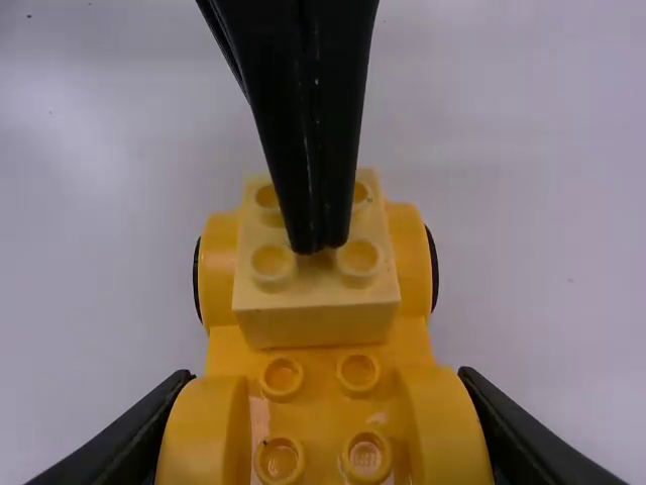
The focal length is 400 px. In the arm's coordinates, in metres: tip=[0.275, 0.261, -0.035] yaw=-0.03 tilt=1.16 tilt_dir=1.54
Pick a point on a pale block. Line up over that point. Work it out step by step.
Pale block: pixel (316, 308)
Going straight down, the gripper lands at: (327, 392)
Offset right in the picture: about -0.002 m
Offset up in the picture: about 0.006 m
Picture right, in the arm's axes = (cos(yaw), sin(yaw)) = (cos(-0.03), sin(-0.03)) = (1.000, -0.030)
Picture up, in the arm's axes = (-sin(yaw), cos(yaw)) = (0.030, 1.000)
Move = offset right * picture right + offset up * picture up = -0.002 * (1.000, -0.030) + 0.006 * (0.030, 1.000) = (-0.002, 0.006) m
Goal = tip + move = (0.275, 0.261) + (-0.002, 0.006) = (0.273, 0.267) m
Length of the move = sqrt((-0.002)^2 + 0.006^2) = 0.006 m
Lined up to begin with (within 0.02 m)? 0.006 < 0.02, so yes
